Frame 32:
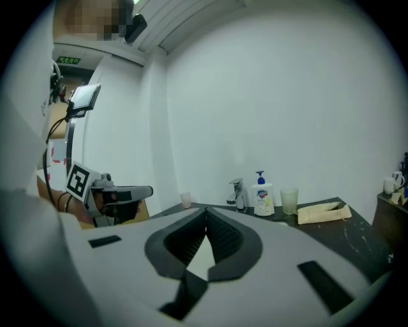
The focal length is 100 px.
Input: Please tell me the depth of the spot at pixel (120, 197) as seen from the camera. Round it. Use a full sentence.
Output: Relative to the camera, the spot at pixel (120, 197) sits at a depth of 15 centimetres.
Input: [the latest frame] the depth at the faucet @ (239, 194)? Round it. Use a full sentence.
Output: The image puts the faucet @ (239, 194) at a depth of 44 centimetres.
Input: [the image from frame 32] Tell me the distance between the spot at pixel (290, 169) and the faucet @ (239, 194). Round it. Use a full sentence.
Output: The vector from the spot at pixel (290, 169) to the faucet @ (239, 194) has a length of 29 centimetres.
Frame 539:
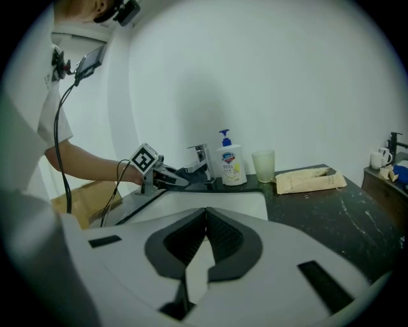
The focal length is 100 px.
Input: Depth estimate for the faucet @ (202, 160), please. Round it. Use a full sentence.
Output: The faucet @ (202, 160) has a depth from the camera of 37 centimetres.
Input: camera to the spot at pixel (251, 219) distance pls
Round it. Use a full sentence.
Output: Seen from the camera, the spot at pixel (251, 219) lies at a depth of 7 centimetres.
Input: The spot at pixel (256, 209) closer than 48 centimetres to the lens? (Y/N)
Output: Y.
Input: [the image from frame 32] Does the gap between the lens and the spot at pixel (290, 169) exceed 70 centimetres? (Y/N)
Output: N.
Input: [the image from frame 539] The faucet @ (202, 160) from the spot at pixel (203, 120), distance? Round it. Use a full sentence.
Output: From the faucet @ (202, 160) to the spot at pixel (203, 120) it is 21 centimetres.
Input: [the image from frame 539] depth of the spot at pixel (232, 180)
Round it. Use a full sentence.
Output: Relative to the camera, the spot at pixel (232, 180) sits at a depth of 34 centimetres.
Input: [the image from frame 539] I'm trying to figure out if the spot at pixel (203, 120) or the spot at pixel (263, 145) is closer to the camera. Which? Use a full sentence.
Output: Measured from the camera, the closer of the spot at pixel (203, 120) and the spot at pixel (263, 145) is the spot at pixel (263, 145).
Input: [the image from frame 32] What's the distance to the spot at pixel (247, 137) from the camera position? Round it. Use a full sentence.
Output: The distance between the camera and the spot at pixel (247, 137) comes out to 50 centimetres.
